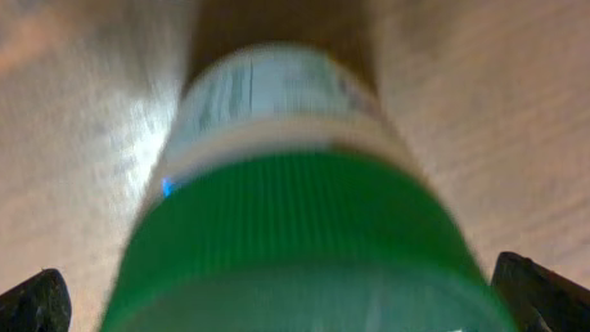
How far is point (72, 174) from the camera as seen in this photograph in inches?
5.44

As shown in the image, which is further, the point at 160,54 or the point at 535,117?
the point at 535,117

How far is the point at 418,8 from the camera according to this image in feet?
0.39

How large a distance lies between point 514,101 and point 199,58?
0.10 meters

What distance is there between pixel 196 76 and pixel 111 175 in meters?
0.05

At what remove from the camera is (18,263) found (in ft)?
0.51

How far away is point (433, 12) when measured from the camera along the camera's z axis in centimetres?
12.0

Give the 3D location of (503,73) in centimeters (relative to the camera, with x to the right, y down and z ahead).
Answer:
(6.5, -2.9, 13.2)

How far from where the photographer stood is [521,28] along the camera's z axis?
0.410 feet

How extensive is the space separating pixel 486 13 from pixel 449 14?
0.43 inches

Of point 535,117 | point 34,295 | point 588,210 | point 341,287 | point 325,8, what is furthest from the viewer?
point 588,210

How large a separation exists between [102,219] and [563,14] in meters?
0.16

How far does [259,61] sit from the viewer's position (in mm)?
111

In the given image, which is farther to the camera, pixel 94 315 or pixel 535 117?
pixel 94 315

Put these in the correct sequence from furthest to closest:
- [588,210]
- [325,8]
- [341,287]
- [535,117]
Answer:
[588,210] → [535,117] → [325,8] → [341,287]

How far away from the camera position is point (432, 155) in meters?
0.15

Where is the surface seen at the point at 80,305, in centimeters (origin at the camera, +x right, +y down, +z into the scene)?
(-9.0, 5.8, 17.1)

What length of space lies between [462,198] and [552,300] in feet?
0.27

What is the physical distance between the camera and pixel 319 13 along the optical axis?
0.12 meters

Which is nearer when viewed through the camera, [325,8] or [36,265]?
[325,8]

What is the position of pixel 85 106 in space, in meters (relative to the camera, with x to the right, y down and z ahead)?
(-0.066, -0.019, 0.126)

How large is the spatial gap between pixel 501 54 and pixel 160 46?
0.10 metres

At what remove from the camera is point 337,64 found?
0.12 metres
